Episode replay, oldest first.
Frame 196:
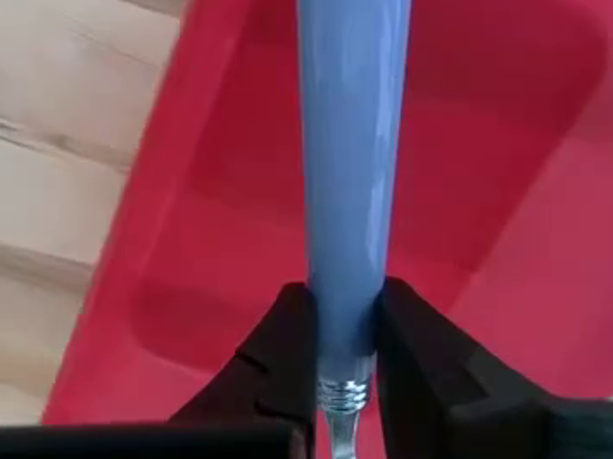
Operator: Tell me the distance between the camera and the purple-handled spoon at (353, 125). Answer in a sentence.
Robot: It's about 7.9cm away.
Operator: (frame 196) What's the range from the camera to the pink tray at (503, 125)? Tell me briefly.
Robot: Looks like 17.7cm.
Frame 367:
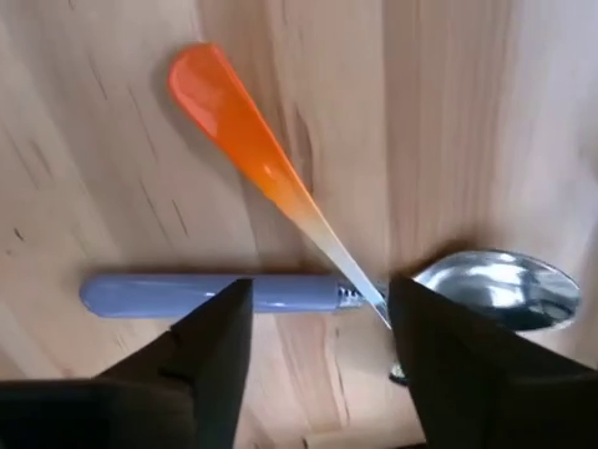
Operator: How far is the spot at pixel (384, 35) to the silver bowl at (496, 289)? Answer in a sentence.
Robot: It comes to 10.2cm.
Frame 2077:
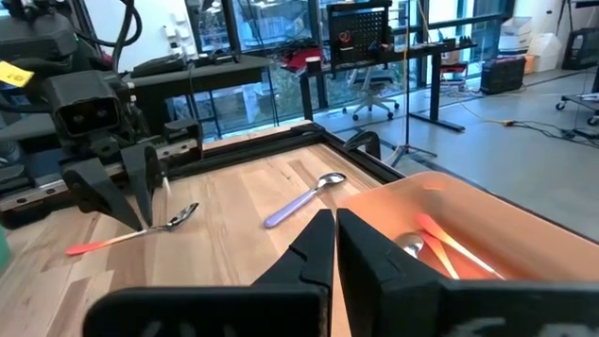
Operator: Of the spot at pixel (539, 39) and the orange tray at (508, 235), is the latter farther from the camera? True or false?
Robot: False.
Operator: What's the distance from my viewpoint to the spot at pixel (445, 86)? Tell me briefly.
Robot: 394.8cm, roughly.
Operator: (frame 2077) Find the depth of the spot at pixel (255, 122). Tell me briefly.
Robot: Around 369.5cm.
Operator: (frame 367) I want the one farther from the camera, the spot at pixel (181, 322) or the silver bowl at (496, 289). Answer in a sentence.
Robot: The silver bowl at (496, 289) is farther.
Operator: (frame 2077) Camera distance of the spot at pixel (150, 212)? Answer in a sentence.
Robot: I'd estimate 27.0cm.
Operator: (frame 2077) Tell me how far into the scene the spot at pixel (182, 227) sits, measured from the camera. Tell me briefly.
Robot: 42.0cm.
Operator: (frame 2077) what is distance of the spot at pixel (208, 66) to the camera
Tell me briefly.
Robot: Depth: 95.9cm.
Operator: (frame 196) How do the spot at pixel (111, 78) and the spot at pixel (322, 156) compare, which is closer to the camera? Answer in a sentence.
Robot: The spot at pixel (322, 156) is nearer.
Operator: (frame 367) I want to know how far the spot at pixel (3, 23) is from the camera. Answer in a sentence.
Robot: I'd say 9.3cm.
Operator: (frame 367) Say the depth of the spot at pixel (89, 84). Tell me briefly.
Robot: 10.3cm, roughly.
